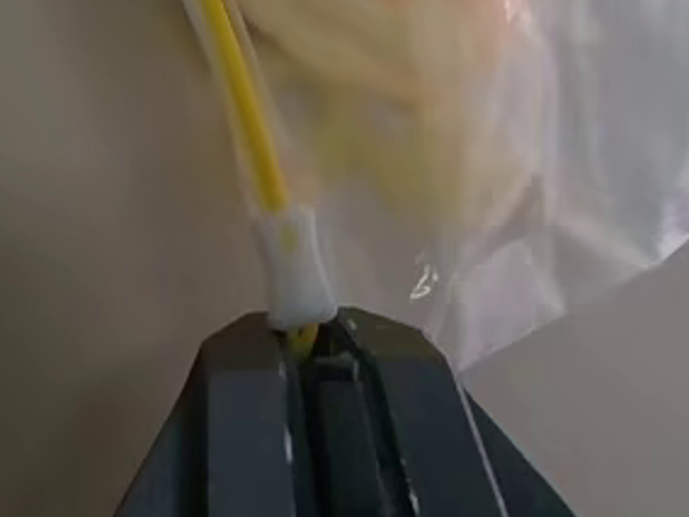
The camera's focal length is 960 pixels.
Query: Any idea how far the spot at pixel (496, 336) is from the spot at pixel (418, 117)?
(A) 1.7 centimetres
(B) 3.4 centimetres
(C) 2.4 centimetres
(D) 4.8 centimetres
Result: B
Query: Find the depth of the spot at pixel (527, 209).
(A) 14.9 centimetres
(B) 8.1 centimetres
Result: A
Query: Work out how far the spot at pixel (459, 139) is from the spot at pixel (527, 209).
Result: 2.0 centimetres.
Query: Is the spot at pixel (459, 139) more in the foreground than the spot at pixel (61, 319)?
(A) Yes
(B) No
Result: B
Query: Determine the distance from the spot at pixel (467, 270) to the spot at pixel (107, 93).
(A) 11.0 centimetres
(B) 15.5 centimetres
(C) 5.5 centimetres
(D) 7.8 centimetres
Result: C
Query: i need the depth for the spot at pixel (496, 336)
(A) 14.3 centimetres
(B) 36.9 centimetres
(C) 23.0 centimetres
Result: A
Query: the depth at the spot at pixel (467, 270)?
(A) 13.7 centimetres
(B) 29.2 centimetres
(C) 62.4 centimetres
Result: A
